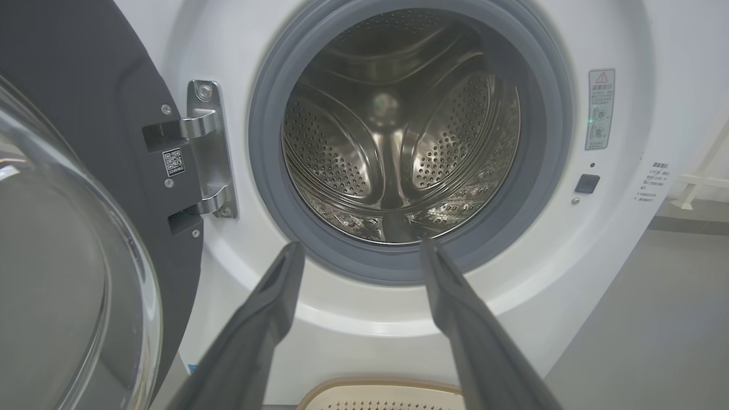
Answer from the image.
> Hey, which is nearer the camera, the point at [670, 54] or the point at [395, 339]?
The point at [670, 54]
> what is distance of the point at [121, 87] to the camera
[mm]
176 millimetres
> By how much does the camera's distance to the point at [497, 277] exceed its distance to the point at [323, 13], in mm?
158 millimetres
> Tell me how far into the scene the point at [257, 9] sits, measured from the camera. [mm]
224 millimetres
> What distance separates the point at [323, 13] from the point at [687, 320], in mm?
1122 millimetres
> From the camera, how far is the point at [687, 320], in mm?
736 millimetres
